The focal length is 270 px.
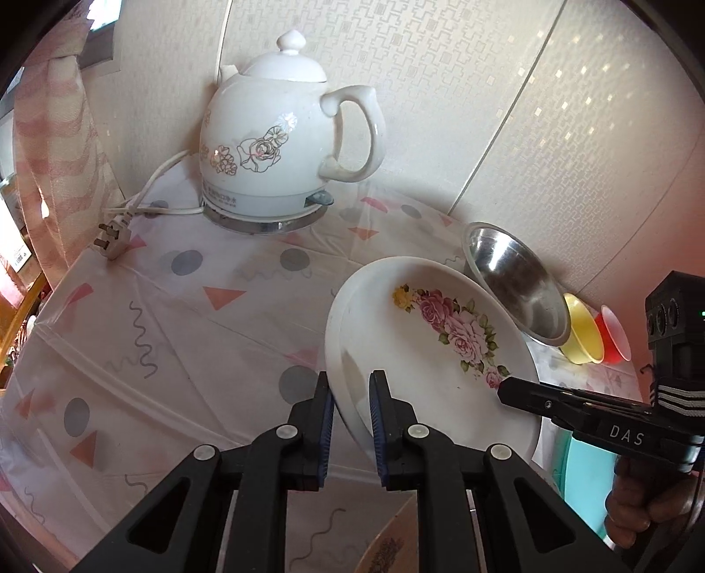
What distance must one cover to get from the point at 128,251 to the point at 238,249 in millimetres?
119

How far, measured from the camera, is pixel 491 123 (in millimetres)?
262

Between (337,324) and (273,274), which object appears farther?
(273,274)

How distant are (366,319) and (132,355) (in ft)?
0.565

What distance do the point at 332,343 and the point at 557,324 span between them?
28.9cm

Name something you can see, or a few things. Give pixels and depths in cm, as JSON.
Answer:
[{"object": "rose plate", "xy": [423, 344], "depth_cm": 16.9}]

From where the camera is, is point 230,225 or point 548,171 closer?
point 230,225

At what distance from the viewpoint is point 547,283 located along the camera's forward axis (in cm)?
29.4

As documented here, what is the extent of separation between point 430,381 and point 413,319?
0.042 metres

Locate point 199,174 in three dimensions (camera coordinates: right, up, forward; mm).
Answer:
(-198, 175, 283)

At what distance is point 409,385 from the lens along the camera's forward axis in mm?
148

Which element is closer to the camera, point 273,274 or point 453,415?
point 453,415

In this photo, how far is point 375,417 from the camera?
0.092m

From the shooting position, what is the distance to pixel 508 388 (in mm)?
148

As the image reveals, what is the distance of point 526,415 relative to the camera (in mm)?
142

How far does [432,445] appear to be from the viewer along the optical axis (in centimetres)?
7.0

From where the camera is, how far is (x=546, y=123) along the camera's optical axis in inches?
9.15

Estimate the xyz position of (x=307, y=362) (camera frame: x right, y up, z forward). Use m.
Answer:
(-0.032, -0.039, 0.193)
